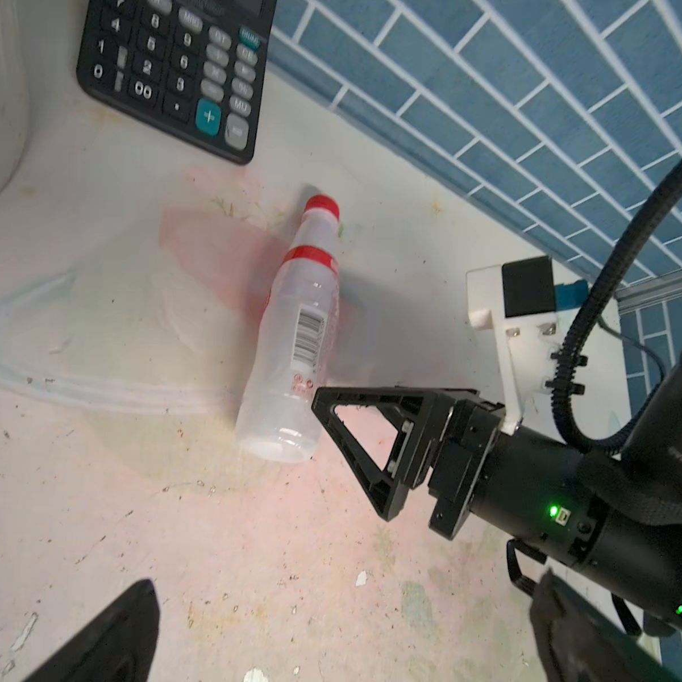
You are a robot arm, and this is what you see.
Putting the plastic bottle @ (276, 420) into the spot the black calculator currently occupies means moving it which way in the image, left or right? left
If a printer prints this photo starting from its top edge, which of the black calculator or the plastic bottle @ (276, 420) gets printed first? the black calculator
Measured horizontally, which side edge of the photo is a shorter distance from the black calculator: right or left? left
